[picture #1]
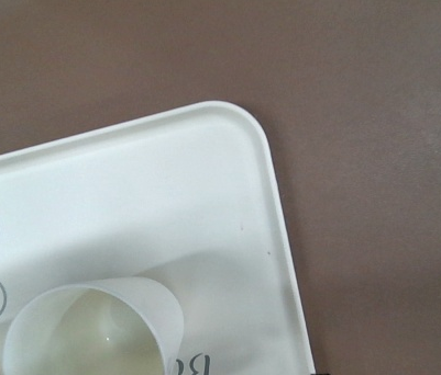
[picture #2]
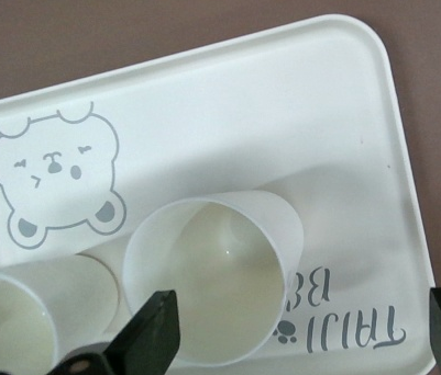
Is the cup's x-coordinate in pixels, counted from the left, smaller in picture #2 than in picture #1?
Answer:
no
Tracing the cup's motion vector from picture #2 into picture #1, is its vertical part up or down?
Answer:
down
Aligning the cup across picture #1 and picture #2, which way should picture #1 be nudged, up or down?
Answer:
up
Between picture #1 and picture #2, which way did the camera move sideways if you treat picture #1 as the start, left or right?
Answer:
left
